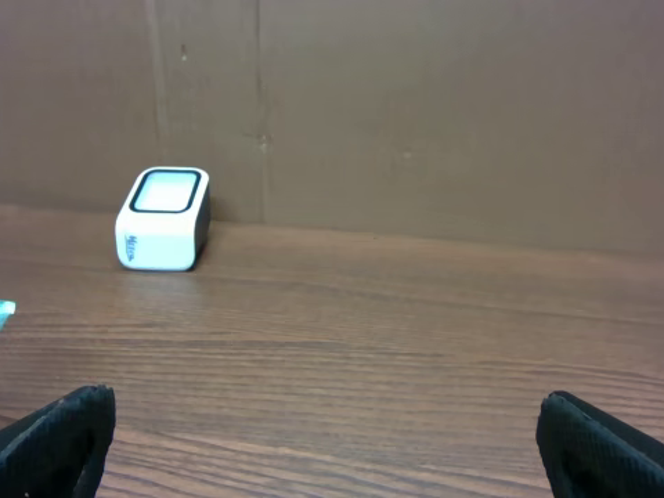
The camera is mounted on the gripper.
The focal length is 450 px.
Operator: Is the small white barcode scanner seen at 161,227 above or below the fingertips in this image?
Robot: above
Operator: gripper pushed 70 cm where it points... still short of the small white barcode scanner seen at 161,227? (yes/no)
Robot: no
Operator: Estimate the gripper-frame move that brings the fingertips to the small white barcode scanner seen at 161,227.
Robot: left: 7.2 in, down: 4.5 in, forward: 15.1 in
